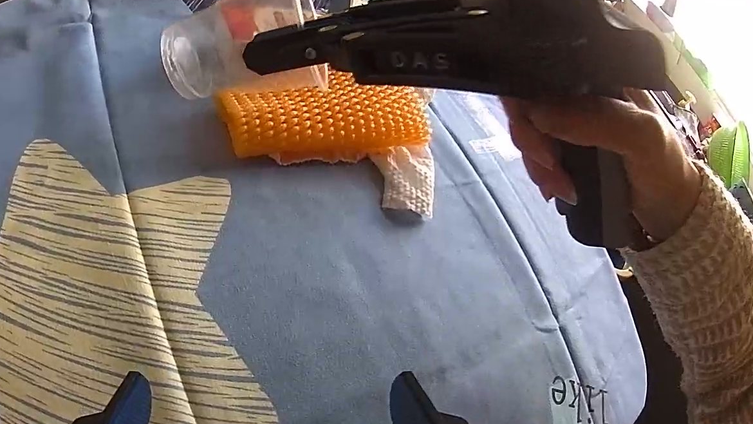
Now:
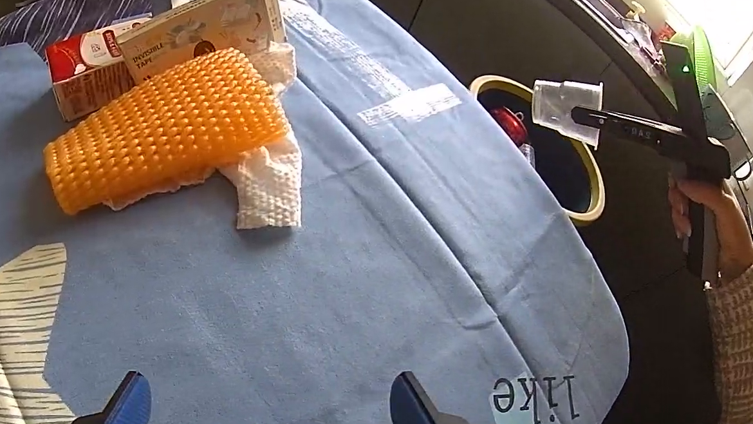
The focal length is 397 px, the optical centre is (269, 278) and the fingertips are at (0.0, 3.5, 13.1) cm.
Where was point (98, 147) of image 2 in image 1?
[282, 105]
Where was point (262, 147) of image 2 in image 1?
[403, 147]
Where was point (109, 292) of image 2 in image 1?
[270, 232]
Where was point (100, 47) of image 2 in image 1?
[270, 23]
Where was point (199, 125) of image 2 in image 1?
[368, 113]
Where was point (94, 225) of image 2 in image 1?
[258, 172]
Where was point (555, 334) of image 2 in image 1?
[595, 353]
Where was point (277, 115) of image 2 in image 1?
[425, 124]
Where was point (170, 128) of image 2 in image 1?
[345, 109]
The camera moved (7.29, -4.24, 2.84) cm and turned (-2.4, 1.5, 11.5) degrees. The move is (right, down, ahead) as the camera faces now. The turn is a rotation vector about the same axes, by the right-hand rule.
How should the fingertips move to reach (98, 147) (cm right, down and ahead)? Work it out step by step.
In image 1: (282, 105)
Lens distortion: too large to triangulate
Depth by eye ≈ 19.5 cm
Right of the camera ≈ -9.4 cm
Down from the camera ≈ -7.2 cm
Offset = (right, down, depth) - fingertips = (-9.4, -7.2, 19.5) - (0.0, 3.5, 13.1) = (-9.4, -10.7, 6.4) cm
Between the fingers? no
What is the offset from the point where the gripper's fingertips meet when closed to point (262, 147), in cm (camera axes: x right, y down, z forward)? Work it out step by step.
In image 1: (403, 147)
Lens distortion: too large to triangulate
Depth by eye ≈ 23.3 cm
Right of the camera ≈ -0.4 cm
Down from the camera ≈ -8.0 cm
Offset = (right, down, depth) - fingertips = (-0.4, -8.0, 23.3) - (0.0, 3.5, 13.1) = (-0.4, -11.5, 10.2) cm
Between the fingers? no
